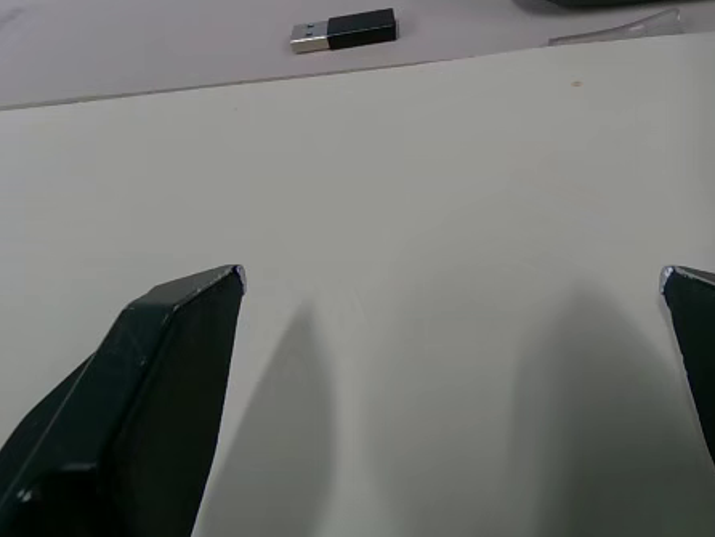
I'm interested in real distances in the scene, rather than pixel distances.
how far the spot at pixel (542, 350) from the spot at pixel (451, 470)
My estimate is 1.1 in.

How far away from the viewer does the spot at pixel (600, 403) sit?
The camera is 4.0 in from the spot at pixel (600, 403).

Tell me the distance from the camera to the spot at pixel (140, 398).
About 2.5 in.

